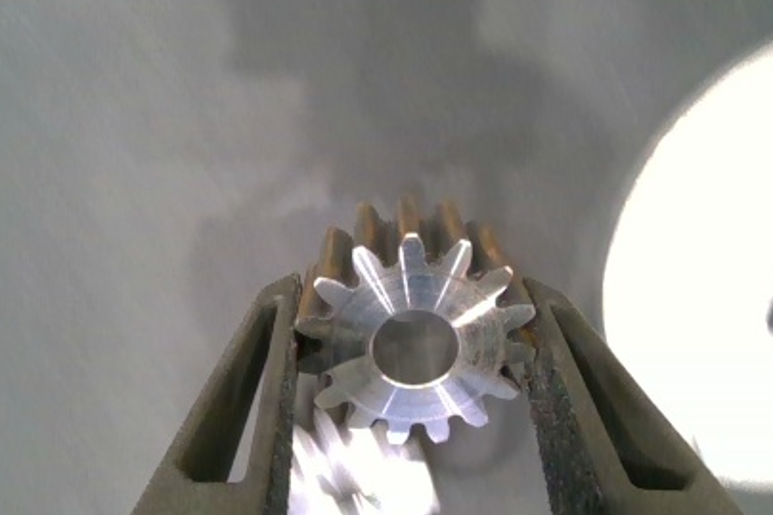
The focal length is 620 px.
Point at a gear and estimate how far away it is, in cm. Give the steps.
Position in the image: (418, 341)
Endpoints: (423, 245), (425, 429)
Size in the image = sqrt((425 - 423)**2 + (429 - 245)**2) = 184 px
Actual size ~ 3.4 cm
Distance = focal length * actual size / size in the image = 620 * 3.4 / 184 = 11.5 cm
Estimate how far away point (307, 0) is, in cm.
15.2
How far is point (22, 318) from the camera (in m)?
0.191
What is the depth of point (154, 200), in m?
0.174
